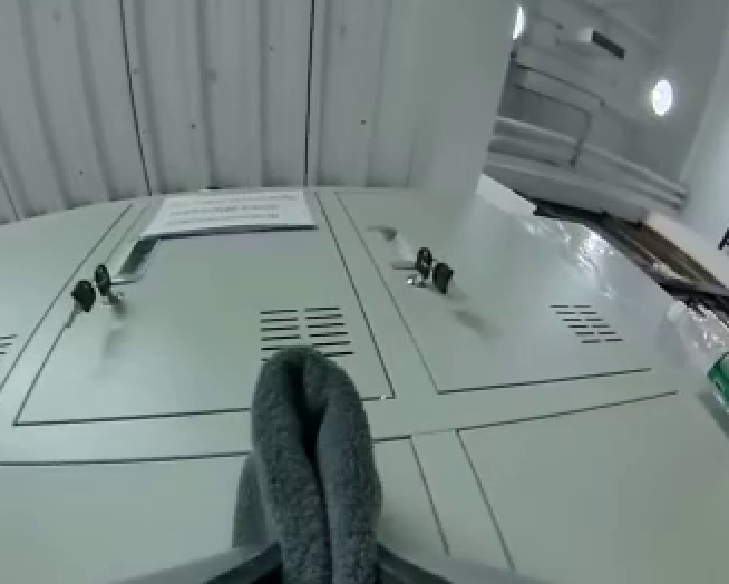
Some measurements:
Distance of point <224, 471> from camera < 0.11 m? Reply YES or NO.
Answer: NO
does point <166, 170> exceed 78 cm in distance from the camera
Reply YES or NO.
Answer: YES
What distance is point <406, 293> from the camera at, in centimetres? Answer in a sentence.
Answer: The camera sees point <406, 293> at a depth of 32.6 cm.
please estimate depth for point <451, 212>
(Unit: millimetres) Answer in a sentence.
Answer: Measured from the camera, point <451, 212> is 550 mm away.
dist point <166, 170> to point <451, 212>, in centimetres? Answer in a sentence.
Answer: Taking depth into account, point <166, 170> and point <451, 212> are 142.2 cm apart.
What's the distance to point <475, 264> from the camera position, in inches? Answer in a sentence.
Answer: Point <475, 264> has a depth from the camera of 15.9 in.
